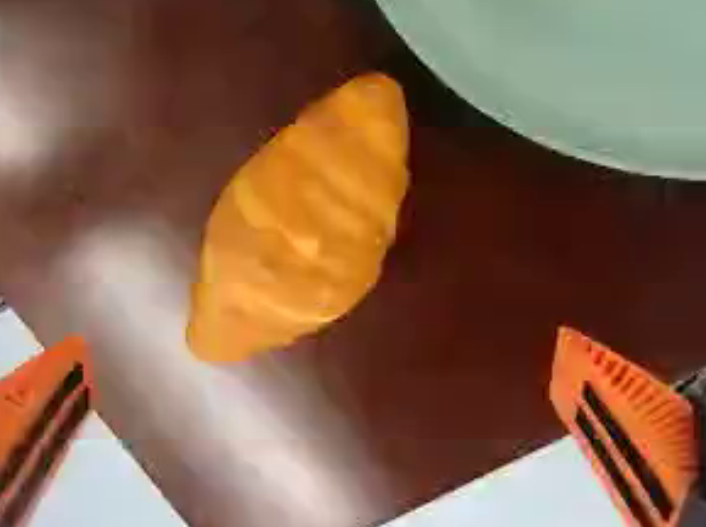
Q: How far off is the croissant at pixel 301,230 from whoever took this picture?
A: 8.1 in
Q: Looking at the picture, what's the actual width of the croissant at pixel 301,230?
A: 2.6 in
